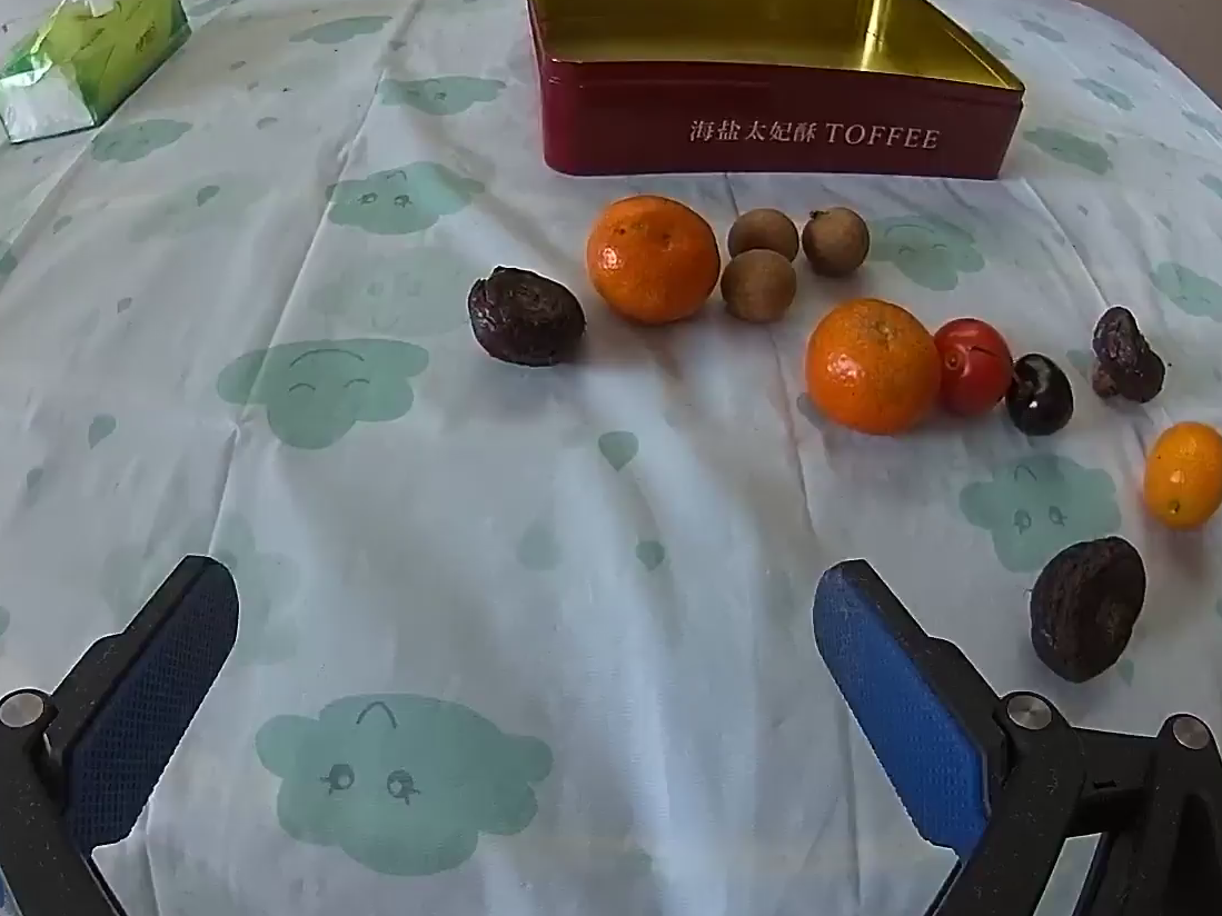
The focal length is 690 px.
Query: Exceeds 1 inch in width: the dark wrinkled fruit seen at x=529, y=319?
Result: yes
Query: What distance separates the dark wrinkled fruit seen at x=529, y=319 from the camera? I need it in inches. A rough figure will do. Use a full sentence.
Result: Relative to the camera, the dark wrinkled fruit seen at x=529, y=319 sits at a depth of 8 inches.
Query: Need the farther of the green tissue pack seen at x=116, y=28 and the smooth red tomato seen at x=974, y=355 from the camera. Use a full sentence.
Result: Of the green tissue pack seen at x=116, y=28 and the smooth red tomato seen at x=974, y=355, the more remote from the camera is the green tissue pack.
